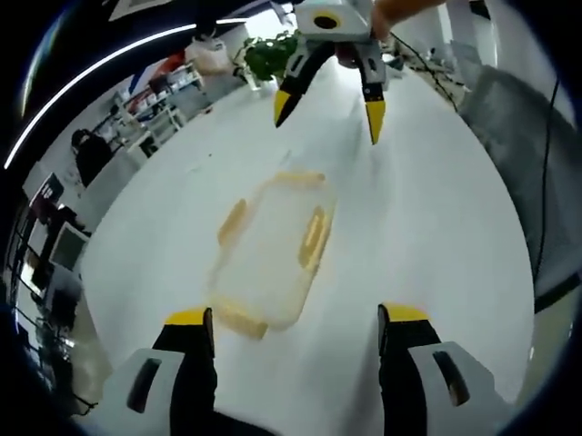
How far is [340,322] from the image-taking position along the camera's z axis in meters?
0.139

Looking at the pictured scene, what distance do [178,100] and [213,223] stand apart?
7.800 ft

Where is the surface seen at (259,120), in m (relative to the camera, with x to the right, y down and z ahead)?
(-0.099, -0.268, 0.474)

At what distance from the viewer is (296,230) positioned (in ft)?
0.687

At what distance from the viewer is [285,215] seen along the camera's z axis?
227mm

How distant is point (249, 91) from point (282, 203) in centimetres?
98.1

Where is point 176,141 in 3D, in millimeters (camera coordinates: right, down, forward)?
(-513, -334, 670)

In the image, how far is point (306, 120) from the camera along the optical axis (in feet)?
1.280

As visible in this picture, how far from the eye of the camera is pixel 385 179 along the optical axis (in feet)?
0.730

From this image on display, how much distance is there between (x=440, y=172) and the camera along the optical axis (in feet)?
0.672

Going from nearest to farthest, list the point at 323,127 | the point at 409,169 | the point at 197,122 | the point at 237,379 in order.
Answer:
the point at 237,379
the point at 409,169
the point at 323,127
the point at 197,122

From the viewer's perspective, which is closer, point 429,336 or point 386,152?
point 429,336

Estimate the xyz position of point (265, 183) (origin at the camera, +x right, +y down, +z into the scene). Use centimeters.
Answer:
(-4.5, -5.0, 27.6)

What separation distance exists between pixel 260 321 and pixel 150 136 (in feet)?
9.679

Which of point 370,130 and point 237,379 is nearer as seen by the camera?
point 237,379

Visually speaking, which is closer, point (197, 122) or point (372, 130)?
point (372, 130)

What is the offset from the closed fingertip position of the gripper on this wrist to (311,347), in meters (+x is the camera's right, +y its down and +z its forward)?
(0.015, 0.054, 0.007)

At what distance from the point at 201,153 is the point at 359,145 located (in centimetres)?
38.7

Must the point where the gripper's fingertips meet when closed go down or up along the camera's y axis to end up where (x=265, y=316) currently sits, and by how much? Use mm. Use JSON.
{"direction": "down", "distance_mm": 38}

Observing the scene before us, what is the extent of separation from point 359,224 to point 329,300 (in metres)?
0.084

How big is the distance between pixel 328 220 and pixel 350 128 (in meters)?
0.216

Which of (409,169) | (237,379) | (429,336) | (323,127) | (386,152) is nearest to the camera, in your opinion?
(429,336)

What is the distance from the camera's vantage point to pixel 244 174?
0.309 meters

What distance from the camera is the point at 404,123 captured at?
299mm

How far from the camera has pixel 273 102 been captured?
0.569 metres

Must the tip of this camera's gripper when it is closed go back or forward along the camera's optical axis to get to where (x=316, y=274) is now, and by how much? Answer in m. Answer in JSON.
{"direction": "forward", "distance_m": 0.048}

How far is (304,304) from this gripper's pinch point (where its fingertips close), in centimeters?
4.2
